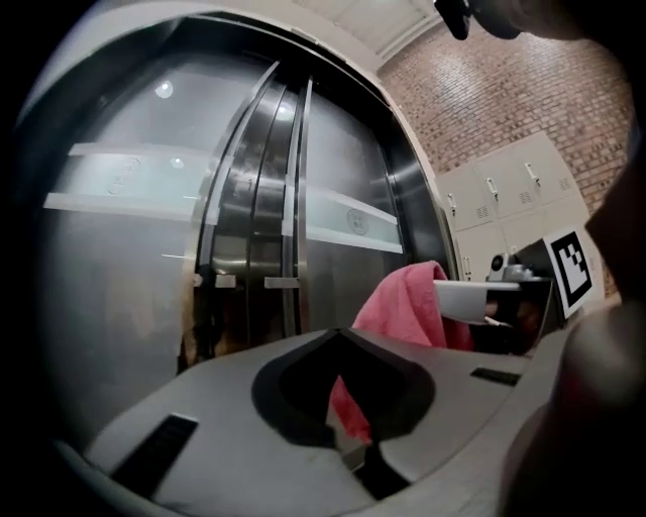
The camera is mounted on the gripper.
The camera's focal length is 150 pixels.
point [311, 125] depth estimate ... 67.8 centimetres.
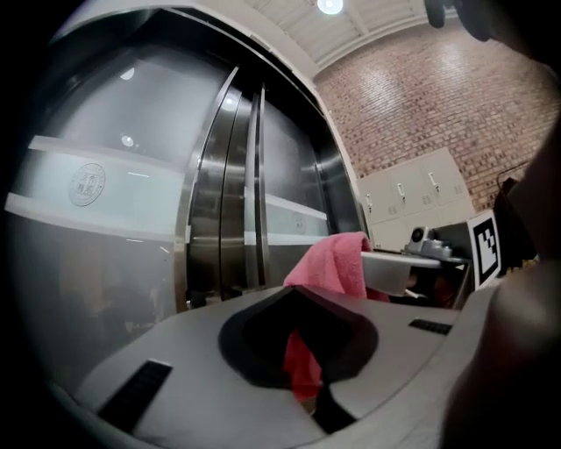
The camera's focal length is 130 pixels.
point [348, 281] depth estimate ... 9.6 centimetres.
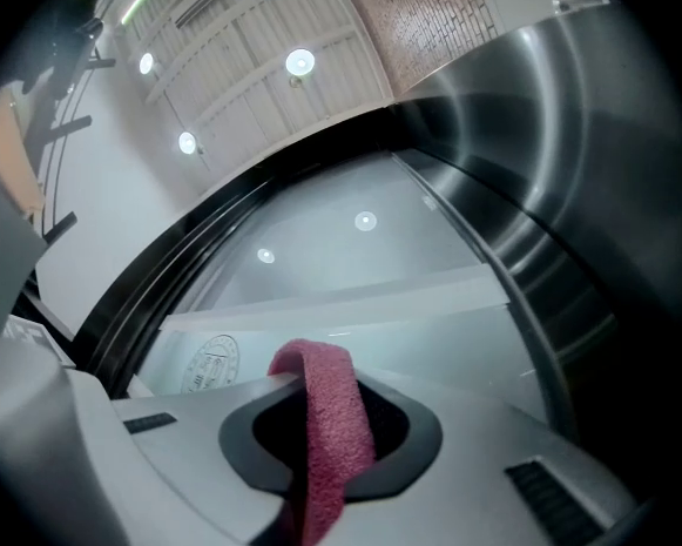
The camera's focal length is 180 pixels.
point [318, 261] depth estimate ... 25.6 centimetres.
